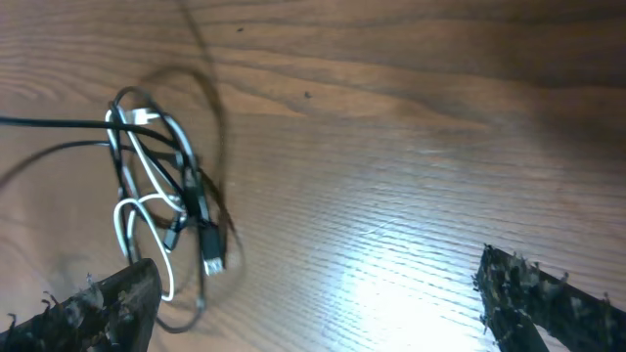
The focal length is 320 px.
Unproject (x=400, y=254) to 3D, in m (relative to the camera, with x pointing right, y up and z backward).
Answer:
(0.050, -0.044, -0.175)

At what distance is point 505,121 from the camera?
144mm

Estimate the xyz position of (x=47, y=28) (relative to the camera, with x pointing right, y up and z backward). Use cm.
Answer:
(-31.2, 17.3, -37.4)

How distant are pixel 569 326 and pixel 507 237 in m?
0.09

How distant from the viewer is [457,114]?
0.15m

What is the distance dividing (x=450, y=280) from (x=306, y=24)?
16.6cm

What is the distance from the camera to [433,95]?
0.16m

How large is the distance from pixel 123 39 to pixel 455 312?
34.4cm

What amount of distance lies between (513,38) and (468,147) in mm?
51

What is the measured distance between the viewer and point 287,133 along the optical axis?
0.21 meters

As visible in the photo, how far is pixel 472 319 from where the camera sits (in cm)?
15.8

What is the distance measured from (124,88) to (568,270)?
1.163ft

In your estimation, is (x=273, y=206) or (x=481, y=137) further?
(x=273, y=206)

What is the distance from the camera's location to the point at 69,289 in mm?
408

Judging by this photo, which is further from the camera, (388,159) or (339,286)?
(339,286)

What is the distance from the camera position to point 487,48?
0.14 meters

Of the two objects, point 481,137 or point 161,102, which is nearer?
point 481,137

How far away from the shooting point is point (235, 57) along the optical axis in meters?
0.23

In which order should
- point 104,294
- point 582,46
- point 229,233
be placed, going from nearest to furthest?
point 104,294 → point 582,46 → point 229,233

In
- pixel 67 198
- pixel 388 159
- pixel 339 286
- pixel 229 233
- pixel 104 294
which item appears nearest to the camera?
pixel 104 294

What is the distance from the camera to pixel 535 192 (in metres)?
0.14

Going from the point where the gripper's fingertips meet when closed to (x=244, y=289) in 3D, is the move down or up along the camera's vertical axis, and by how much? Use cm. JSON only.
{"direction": "down", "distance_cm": 5.3}

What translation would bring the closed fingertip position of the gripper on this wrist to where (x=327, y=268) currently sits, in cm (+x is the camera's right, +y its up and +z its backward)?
(1.1, -2.5, -10.6)

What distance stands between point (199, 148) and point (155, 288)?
6.87 inches

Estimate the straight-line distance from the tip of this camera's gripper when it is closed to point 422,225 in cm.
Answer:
9.4

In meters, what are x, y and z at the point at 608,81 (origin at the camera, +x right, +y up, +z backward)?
(0.118, 0.037, -0.125)

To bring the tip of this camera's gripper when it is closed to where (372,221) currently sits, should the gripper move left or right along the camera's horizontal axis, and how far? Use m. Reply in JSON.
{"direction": "right", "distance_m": 0.036}
